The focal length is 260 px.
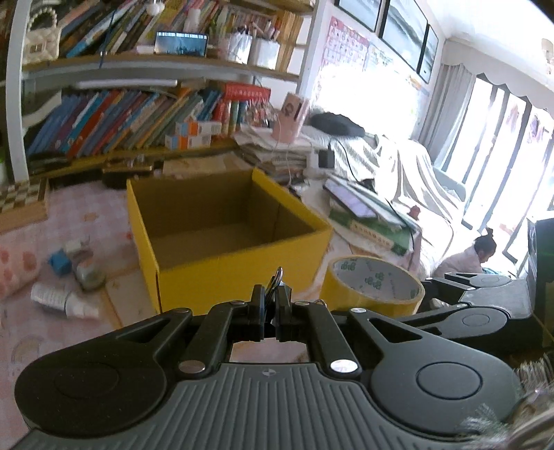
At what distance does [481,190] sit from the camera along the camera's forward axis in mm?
2842

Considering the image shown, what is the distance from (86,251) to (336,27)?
163.4 cm

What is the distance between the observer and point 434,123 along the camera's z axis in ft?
9.414

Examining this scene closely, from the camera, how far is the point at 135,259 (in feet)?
1.242

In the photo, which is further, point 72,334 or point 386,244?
point 386,244

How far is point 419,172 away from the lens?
7.537ft

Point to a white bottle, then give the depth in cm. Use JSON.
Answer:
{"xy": [62, 299], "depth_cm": 24.3}

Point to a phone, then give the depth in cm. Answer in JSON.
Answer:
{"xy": [366, 215], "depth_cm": 56.5}

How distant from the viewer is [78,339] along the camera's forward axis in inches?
9.33

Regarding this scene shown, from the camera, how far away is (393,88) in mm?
1896

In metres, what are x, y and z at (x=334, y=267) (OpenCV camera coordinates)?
(0.058, 0.032, 0.219)

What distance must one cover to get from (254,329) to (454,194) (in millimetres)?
3335

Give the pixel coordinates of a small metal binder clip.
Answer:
[276,282]

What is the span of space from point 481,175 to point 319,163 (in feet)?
11.775

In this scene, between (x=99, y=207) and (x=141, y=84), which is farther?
(x=141, y=84)

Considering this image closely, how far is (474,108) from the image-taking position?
2.485 meters

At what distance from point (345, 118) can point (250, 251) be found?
1.433 m

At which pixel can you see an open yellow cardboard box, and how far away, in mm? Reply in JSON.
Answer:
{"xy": [242, 274], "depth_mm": 282}

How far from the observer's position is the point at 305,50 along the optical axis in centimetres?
78.8

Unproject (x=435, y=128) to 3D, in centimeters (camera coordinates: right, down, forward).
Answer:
(236.6, -144.5, 289.9)

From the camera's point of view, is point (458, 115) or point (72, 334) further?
point (458, 115)
